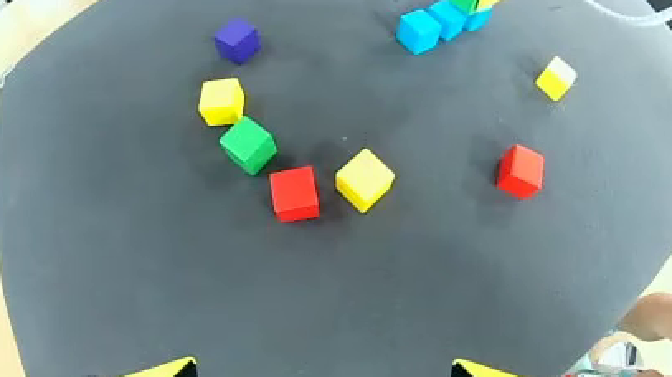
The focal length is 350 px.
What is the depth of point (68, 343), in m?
0.25
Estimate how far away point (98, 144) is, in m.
0.29
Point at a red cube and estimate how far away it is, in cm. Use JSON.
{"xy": [294, 192], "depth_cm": 24.0}
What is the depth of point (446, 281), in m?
0.25
